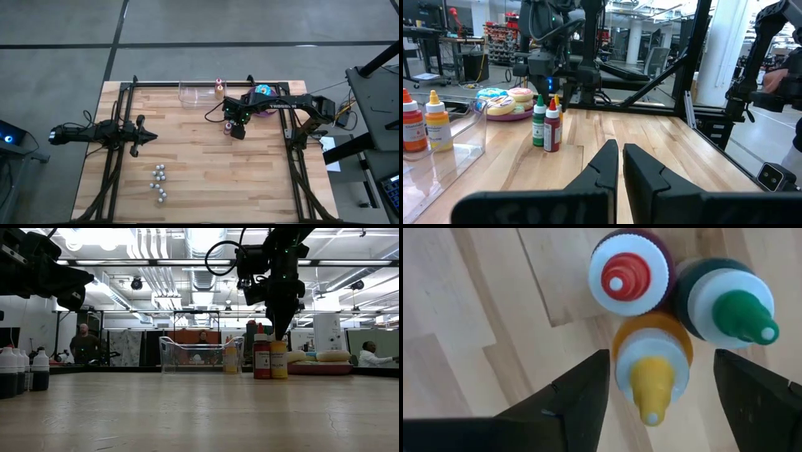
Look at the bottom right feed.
**Question:** What's the spacing between the jaw tips and the yellow-capped bottle located at (652, 365) in cm? Return JSON.
**Answer:** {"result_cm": 2.2}

